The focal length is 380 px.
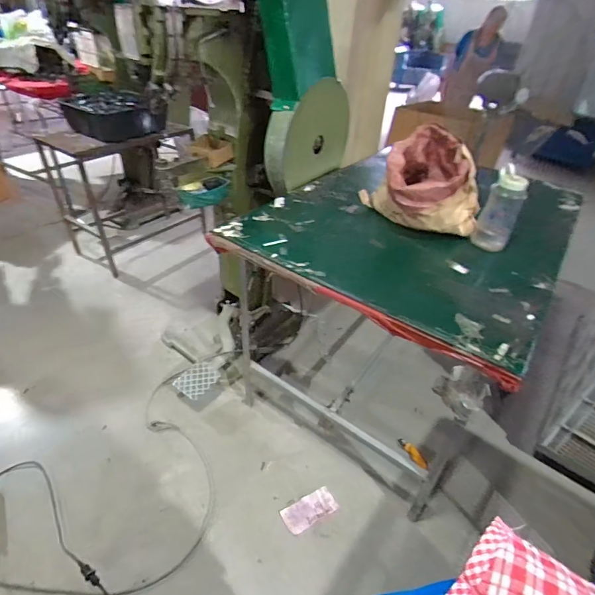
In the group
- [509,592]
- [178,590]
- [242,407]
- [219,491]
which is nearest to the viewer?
[509,592]

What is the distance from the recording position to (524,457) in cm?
150.0

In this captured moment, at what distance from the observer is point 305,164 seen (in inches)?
57.90

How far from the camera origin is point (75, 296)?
209.3 centimetres

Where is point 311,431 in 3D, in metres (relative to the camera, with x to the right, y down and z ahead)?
(0.053, 0.526, 1.489)

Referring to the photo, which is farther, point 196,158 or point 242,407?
point 242,407

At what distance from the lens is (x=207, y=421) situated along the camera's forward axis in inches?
58.20

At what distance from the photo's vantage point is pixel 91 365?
1.76m

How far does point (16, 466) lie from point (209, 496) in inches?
27.23

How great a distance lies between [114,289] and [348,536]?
68.36 inches

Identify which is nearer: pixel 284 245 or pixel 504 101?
pixel 284 245

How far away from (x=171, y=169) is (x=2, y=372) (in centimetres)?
124.6

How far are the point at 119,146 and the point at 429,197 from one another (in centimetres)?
156.8

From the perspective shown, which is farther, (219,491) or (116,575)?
(219,491)

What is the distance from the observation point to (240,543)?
46.02 inches

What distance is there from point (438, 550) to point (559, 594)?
129.5 cm

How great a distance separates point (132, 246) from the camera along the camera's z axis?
248.9 centimetres

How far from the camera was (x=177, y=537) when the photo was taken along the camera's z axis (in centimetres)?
115.8

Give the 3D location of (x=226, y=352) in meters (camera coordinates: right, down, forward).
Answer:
(-0.304, 0.238, 1.637)

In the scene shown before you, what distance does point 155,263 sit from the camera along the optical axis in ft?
7.77

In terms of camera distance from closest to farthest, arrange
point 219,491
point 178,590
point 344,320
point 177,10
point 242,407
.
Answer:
point 177,10, point 178,590, point 219,491, point 242,407, point 344,320

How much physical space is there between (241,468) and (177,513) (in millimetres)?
250

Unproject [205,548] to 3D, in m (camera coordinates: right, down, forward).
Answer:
(-0.278, 0.761, 1.150)
